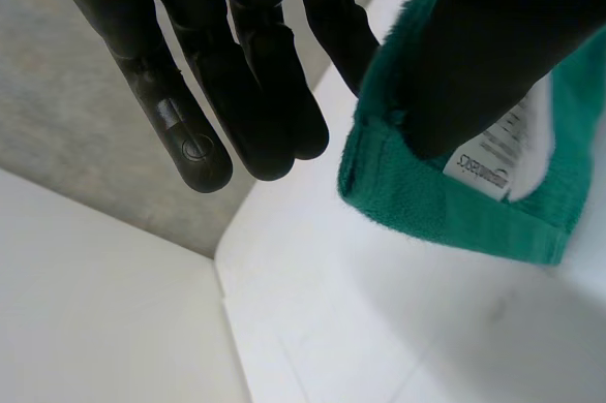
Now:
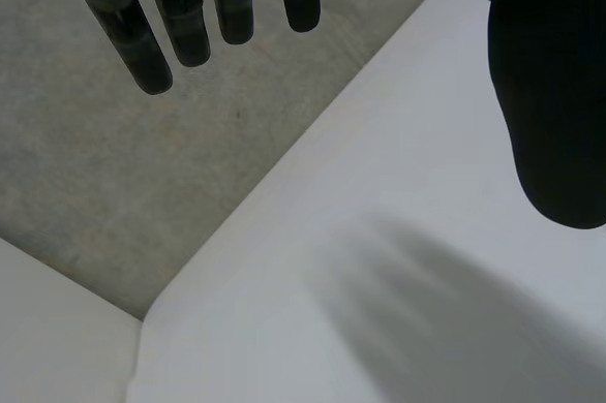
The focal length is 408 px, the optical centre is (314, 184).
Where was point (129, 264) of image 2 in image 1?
[194, 215]
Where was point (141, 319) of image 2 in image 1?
[212, 258]
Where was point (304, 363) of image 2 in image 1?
[366, 246]
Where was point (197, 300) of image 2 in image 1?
[261, 231]
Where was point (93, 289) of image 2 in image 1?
[169, 240]
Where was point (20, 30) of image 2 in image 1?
[74, 35]
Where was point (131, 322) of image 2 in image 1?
[205, 261]
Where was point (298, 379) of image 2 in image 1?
[364, 257]
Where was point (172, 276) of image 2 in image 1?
[229, 220]
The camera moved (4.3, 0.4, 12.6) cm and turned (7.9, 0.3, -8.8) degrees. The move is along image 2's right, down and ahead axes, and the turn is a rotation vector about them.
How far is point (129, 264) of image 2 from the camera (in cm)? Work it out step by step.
Same point in image 1: (194, 215)
Lens distortion: small
Corrected for the turn = (194, 215) rotated by (-7.9, -0.3, 8.8) degrees = (182, 253)
Shift in x = 182 - 129 = 53 px
Pixels from centre = 182 - 314 = -132 px
Depth = (focal length × move right - pixels from centre × move ahead) / shift = (408 × 4.3 - (-132) × 12.6) / 53 = (1754.4 - (-1663.2)) / 53 = 3417.6 / 53 = 64.5 cm
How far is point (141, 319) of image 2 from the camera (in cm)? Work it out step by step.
Same point in image 1: (212, 258)
Lens distortion: small
Corrected for the turn = (212, 258) rotated by (-7.9, -0.3, 8.8) degrees = (191, 300)
Shift in x = 191 - 141 = 50 px
Pixels from centre = 191 - 314 = -123 px
Depth = (focal length × move right - pixels from centre × move ahead) / shift = (408 × 4.3 - (-123) × 12.6) / 50 = (1754.4 - (-1549.8)) / 50 = 3304.2 / 50 = 66.1 cm
